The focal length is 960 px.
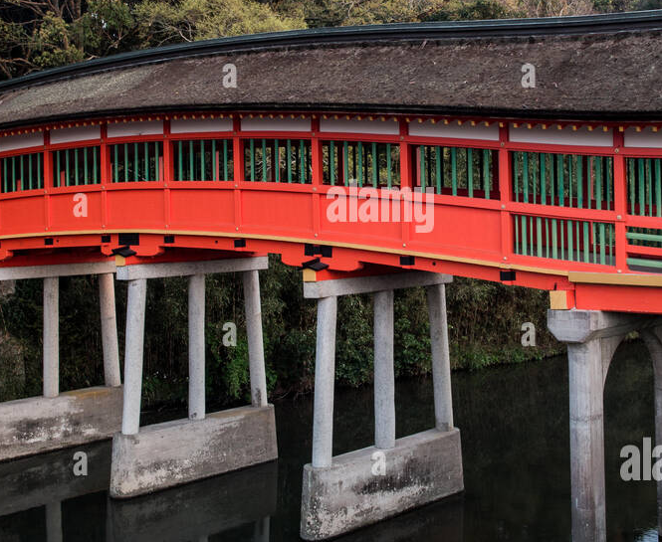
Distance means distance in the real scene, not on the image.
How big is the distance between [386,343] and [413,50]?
491cm

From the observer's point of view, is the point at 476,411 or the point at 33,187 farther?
the point at 476,411

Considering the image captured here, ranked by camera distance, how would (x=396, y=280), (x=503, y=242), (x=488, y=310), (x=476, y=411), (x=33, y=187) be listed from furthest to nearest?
(x=488, y=310)
(x=476, y=411)
(x=33, y=187)
(x=396, y=280)
(x=503, y=242)

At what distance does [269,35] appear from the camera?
55.0 ft

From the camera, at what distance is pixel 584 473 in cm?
1223

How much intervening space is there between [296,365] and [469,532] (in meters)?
10.3

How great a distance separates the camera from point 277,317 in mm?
25321

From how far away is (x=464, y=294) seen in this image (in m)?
28.3

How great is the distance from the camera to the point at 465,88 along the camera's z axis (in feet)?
41.8

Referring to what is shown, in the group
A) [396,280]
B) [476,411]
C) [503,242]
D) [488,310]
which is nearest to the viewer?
[503,242]

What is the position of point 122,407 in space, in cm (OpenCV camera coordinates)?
(-418, 275, 1963)

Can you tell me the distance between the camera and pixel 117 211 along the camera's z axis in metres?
17.8

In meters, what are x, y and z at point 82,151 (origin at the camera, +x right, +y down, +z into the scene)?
(-4.69, -2.26, 18.35)

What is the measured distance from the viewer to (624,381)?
2690cm

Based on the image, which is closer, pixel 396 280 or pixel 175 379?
pixel 396 280

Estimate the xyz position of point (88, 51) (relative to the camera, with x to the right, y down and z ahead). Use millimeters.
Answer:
(-7110, -6462, 28415)

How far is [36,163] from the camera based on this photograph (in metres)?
19.0

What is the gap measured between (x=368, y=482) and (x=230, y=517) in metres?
2.83

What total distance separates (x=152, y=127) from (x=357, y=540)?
26.0 feet

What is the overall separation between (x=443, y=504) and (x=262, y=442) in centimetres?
440

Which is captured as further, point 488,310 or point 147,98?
point 488,310

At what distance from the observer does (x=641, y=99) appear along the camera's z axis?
34.9 feet

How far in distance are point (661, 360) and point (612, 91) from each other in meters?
4.74
